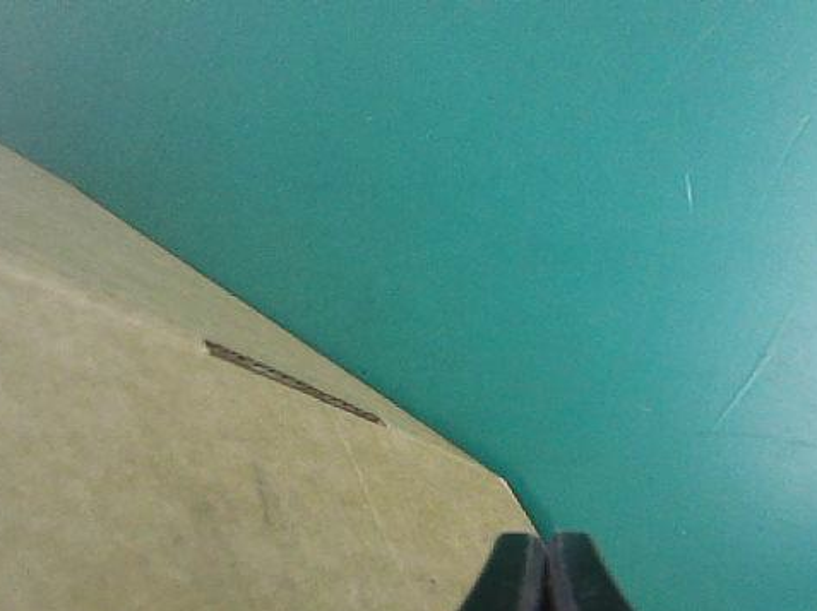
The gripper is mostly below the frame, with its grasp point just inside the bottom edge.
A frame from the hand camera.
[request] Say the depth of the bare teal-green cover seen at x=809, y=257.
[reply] The camera is 22.8 cm from the bare teal-green cover seen at x=809, y=257.
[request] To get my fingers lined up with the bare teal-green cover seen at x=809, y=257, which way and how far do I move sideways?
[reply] Maybe 7.2 cm to the right.
